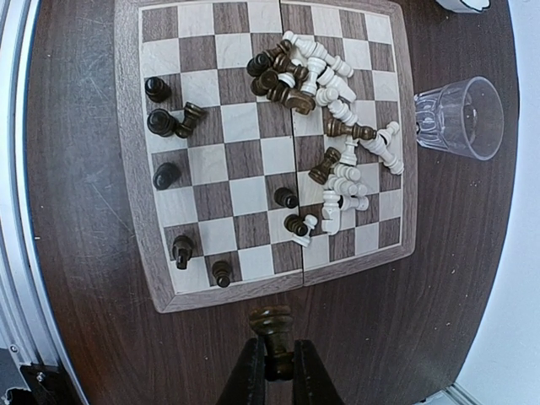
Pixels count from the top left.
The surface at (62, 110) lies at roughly 8 inches from the camera.
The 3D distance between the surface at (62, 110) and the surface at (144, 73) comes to 4 inches.
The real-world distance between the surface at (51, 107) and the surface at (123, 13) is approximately 4 inches.
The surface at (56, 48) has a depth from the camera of 7 inches.
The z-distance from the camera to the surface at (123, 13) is 7 inches.
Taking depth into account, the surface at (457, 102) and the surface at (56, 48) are 15 inches apart.
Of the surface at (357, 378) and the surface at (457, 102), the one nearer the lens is the surface at (457, 102).
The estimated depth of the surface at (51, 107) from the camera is 8 inches.
